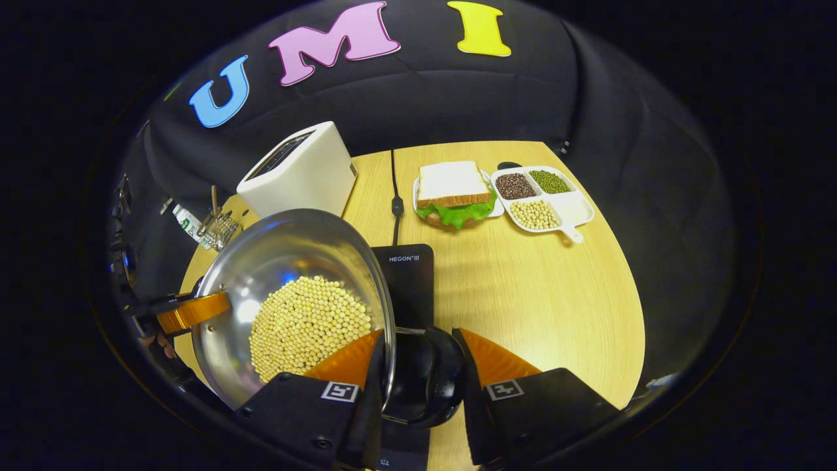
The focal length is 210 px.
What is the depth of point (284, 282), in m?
0.218
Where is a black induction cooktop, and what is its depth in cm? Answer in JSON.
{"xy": [405, 260], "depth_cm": 22.1}
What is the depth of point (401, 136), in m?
0.570
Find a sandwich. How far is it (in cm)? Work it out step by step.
Position in the image: (454, 197)
Edges: (416, 194), (495, 194)
Span in pixels = 495 - 416 = 79 px
Physical span: about 10.9 cm
Distance from the camera = focal length * physical span / span in pixels = 210 * 10.9 / 79 = 29.0 cm
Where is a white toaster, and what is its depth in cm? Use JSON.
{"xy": [303, 175], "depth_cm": 25.1}
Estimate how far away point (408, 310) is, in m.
0.186
